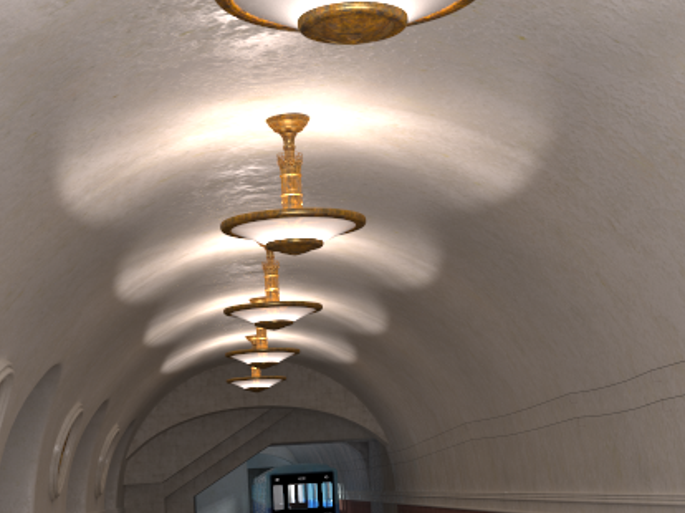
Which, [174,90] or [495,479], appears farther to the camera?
[495,479]

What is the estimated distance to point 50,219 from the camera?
33.8 ft

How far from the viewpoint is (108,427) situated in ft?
75.6

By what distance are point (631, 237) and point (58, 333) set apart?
621cm

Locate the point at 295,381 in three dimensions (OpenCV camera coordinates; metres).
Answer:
(-0.94, 2.50, 29.27)

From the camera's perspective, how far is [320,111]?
33.4 ft

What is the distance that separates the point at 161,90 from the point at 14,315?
336cm

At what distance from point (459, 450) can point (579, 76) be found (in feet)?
44.1

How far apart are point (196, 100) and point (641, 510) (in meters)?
5.26

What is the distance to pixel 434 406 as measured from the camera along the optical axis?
21610mm

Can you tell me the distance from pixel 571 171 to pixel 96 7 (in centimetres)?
372

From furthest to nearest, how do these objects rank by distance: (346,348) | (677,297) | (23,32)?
(346,348) → (677,297) → (23,32)

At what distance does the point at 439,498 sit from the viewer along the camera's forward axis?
23.7 m

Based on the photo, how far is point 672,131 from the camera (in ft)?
26.3

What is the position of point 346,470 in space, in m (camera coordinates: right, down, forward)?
(0.11, 5.97, 40.56)

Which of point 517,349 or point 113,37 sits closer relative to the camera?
point 113,37

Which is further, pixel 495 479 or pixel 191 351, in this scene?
pixel 191 351

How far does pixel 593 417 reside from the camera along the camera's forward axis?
13.1m

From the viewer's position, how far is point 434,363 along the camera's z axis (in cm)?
1938

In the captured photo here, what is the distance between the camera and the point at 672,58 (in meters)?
7.30

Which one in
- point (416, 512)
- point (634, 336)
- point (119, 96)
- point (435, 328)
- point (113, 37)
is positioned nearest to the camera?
point (113, 37)

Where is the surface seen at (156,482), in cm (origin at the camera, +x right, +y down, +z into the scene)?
(-377, 458, 2963)

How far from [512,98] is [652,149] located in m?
1.00
